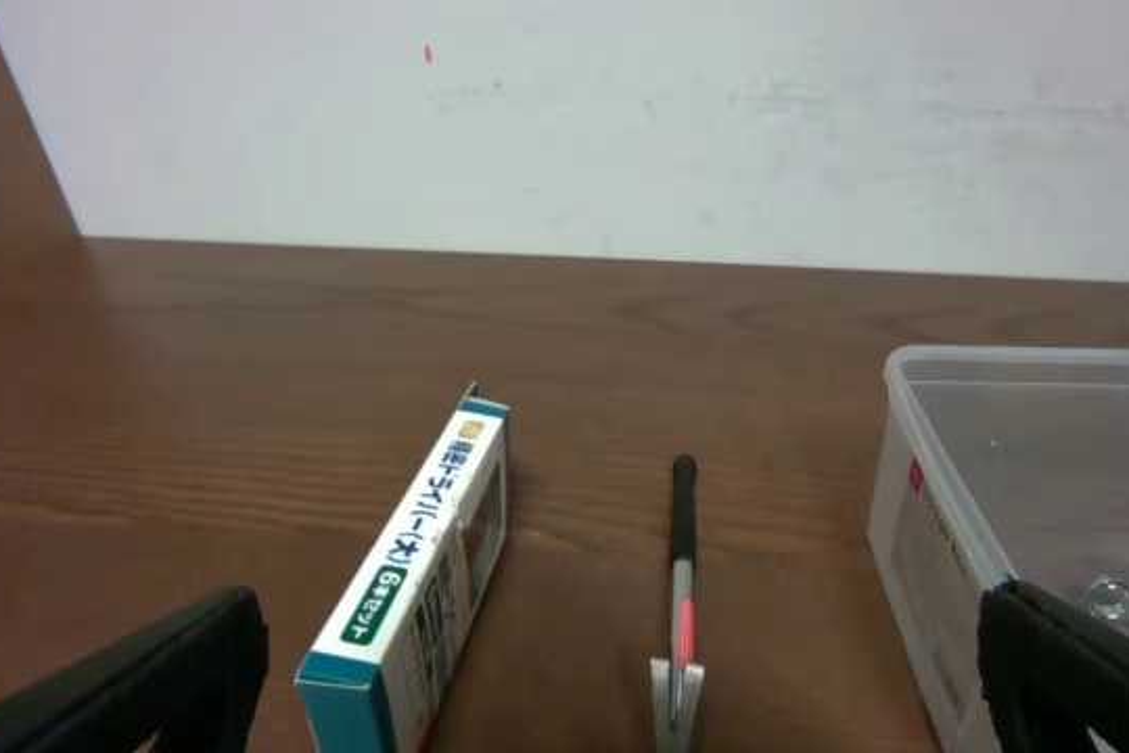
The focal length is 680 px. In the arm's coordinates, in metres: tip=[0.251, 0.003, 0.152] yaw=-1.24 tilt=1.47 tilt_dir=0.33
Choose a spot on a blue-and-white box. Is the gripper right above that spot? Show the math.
Blue-and-white box: pixel (354, 659)
Going straight down, the gripper lands: below the picture
Error right in the picture ≈ -0.037 m
Error up in the picture ≈ -0.009 m (measured in the arm's xy plane; from this camera angle, the point appears above the landing spot)
Picture right, in the arm's axes = (cos(yaw), sin(yaw)) = (cos(-1.24), sin(-1.24)) = (0.325, -0.946)
Picture up, in the arm's axes = (-sin(yaw), cos(yaw)) = (0.946, 0.325)
Move = error right · picture right + error up · picture up = -0.037 · (0.325, -0.946) + (-0.009) · (0.946, 0.325) = (-0.021, 0.032) m
Goal = tip + move = (0.251, 0.003) + (-0.021, 0.032) = (0.230, 0.035) m
Distance to move = √((-0.021)² + 0.032²) = 0.038 m
Lined up (within 0.02 m)? 0.038 ≥ 0.02, so no
